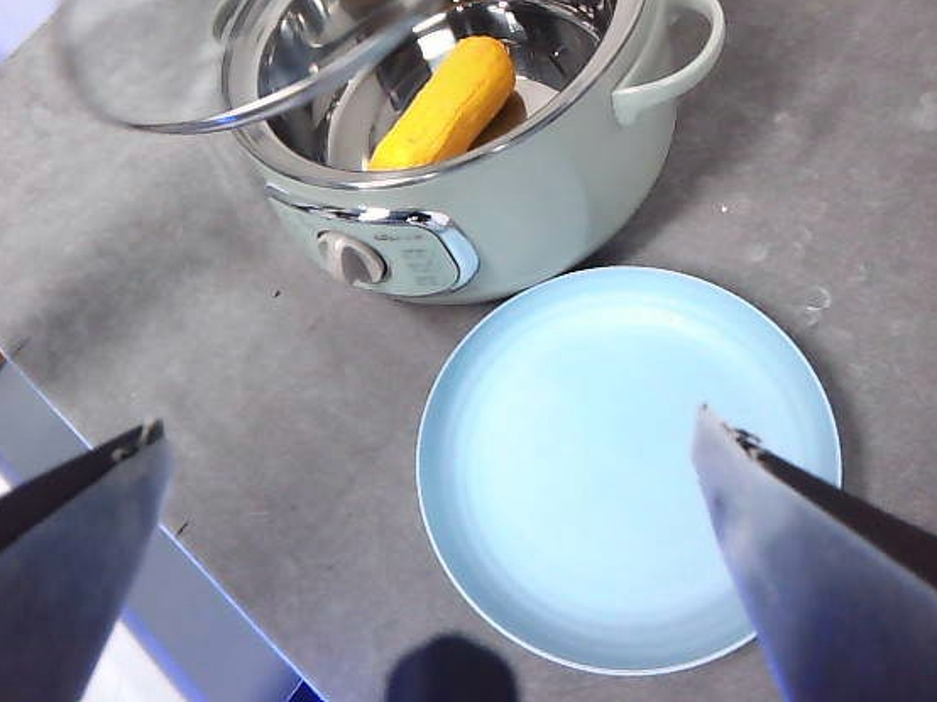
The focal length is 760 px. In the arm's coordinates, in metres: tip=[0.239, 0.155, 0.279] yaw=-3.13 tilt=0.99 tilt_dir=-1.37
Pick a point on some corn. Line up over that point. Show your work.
Corn: pixel (472, 83)
Where the gripper would land: (589, 662)
Offset right in the image ≈ -0.029 m
Offset up in the image ≈ 0.288 m
Image right, in the arm's axes = (cos(yaw), sin(yaw)) = (cos(-3.13), sin(-3.13)) = (-1.000, -0.012)
Image up, in the arm's axes = (-sin(yaw), cos(yaw)) = (0.012, -1.000)
Move = offset right · image right + offset up · image up = -0.029 · (-1.000, -0.012) + 0.288 · (0.012, -1.000) = (0.032, -0.288) m
Goal = tip + move = (0.239, 0.155) + (0.032, -0.288) = (0.271, -0.133) m
Distance to move = √(0.032² + (-0.288)²) = 0.290 m
Lined up to begin with (within 0.02 m)? 0.290 ≥ 0.02, so no
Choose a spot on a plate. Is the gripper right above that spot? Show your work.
Plate: pixel (564, 506)
Where the gripper would land: (589, 662)
Offset right in the image ≈ -0.006 m
Offset up in the image ≈ 0.072 m
Image right, in the arm's axes = (cos(yaw), sin(yaw)) = (cos(-3.13), sin(-3.13)) = (-1.000, -0.012)
Image up, in the arm's axes = (-sin(yaw), cos(yaw)) = (0.012, -1.000)
Move = offset right · image right + offset up · image up = -0.006 · (-1.000, -0.012) + 0.072 · (0.012, -1.000) = (0.007, -0.072) m
Goal = tip + move = (0.239, 0.155) + (0.007, -0.072) = (0.246, 0.083) m
Distance to move = √(0.007² + (-0.072)²) = 0.072 m
Lined up (within 0.02 m)? 0.072 ≥ 0.02, so no
